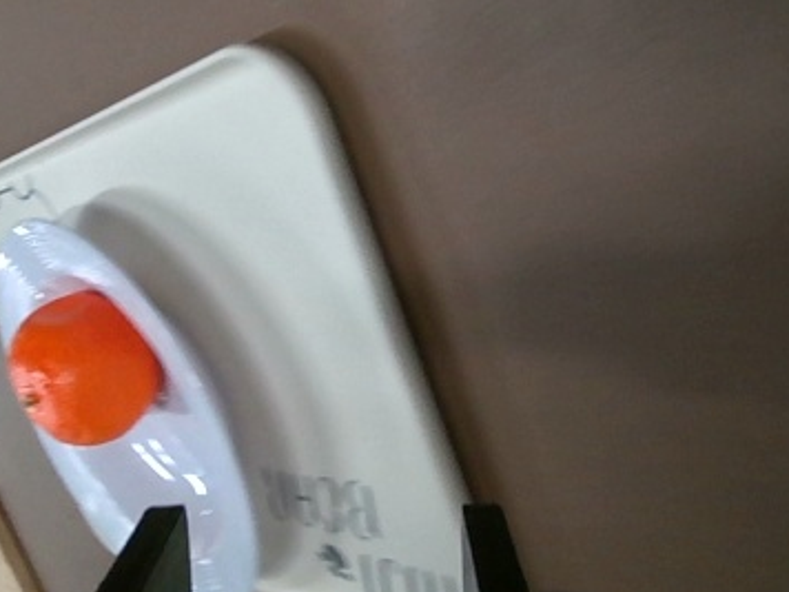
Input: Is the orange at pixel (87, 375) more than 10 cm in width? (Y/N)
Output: N.
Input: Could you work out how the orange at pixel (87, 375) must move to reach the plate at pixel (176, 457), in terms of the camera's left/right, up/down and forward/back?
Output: 2.5 cm to the right, 5.7 cm down, 7.0 cm forward.
